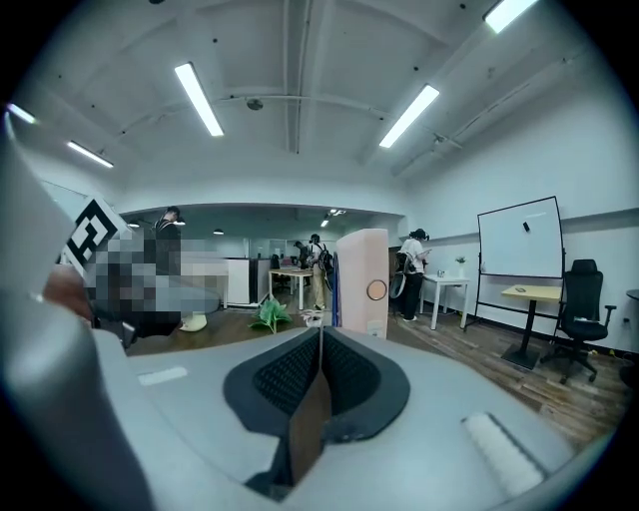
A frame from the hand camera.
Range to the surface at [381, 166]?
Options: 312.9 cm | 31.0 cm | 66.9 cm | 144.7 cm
312.9 cm
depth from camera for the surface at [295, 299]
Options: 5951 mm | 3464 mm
3464 mm
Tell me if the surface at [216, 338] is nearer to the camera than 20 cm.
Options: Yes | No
No
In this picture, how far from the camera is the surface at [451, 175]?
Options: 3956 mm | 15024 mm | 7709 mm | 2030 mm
2030 mm
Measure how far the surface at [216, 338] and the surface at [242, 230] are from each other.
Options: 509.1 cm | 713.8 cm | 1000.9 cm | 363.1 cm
509.1 cm
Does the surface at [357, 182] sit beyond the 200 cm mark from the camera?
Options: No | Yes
Yes
